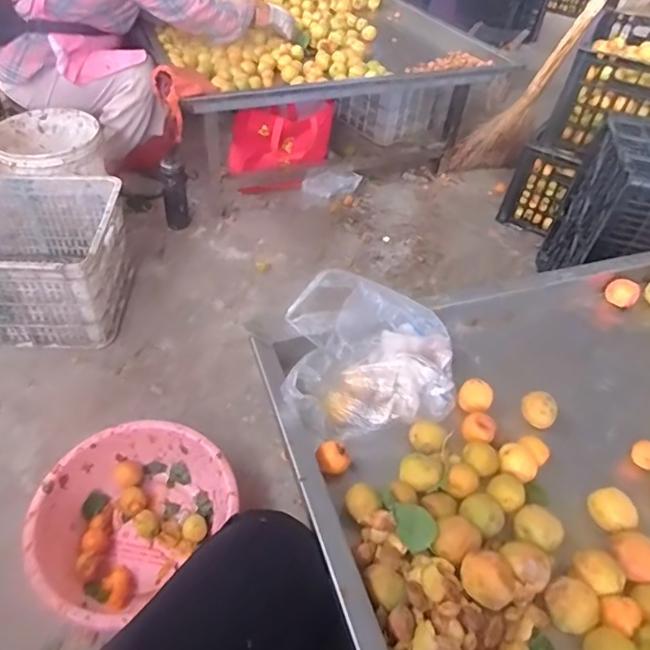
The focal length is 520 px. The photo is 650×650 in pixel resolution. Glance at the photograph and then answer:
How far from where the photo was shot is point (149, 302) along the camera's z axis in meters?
1.337

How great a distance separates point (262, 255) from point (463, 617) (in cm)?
113.7

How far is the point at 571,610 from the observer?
554 millimetres

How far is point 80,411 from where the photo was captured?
3.611ft

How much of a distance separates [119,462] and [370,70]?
47.93 inches

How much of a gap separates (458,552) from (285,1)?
185.5 cm

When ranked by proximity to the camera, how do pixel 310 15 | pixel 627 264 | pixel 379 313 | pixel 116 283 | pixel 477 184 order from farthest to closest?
pixel 477 184 > pixel 310 15 > pixel 116 283 > pixel 627 264 > pixel 379 313

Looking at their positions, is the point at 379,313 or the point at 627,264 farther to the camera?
the point at 627,264

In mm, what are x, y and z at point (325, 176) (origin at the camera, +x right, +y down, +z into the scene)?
(-2, -491, 1676)

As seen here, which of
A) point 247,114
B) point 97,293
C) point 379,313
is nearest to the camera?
point 379,313

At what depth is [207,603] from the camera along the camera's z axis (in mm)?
516

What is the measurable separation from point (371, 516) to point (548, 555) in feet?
0.606

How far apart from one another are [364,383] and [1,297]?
873mm

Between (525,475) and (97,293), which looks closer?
(525,475)

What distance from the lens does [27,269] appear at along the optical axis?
103.4 centimetres

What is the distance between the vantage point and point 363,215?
1686mm

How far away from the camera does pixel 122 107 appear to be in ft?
4.816

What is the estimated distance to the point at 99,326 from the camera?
119.2cm

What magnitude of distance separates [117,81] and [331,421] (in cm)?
129.5

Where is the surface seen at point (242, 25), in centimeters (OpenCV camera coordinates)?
(-24.6, -89.2, 146.5)

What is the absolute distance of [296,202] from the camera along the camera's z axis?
5.502ft

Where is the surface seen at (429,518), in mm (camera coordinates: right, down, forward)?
(109, 205, 590)

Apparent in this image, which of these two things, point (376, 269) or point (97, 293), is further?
point (376, 269)
